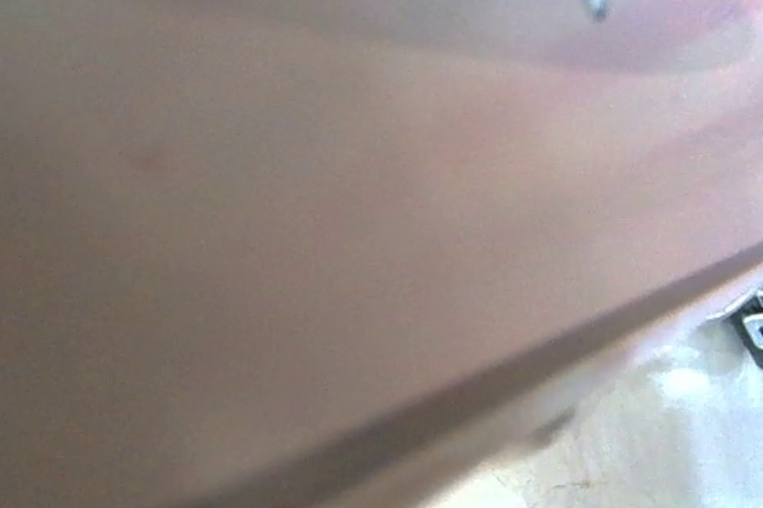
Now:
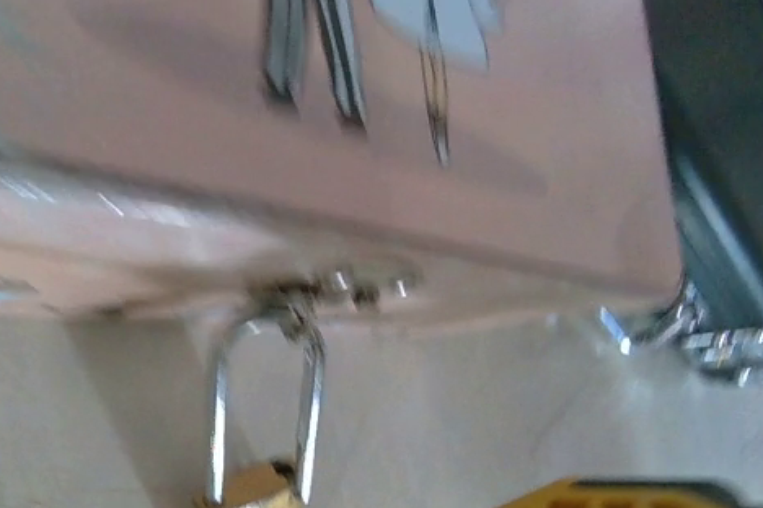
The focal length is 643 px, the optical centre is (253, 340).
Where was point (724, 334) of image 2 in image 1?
out of view
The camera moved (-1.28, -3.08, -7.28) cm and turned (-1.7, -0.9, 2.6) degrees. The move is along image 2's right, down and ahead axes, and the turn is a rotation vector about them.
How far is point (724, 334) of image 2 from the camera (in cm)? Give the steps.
Same point in image 1: out of view, so can't triangulate
Estimated depth ≈ 35.0 cm
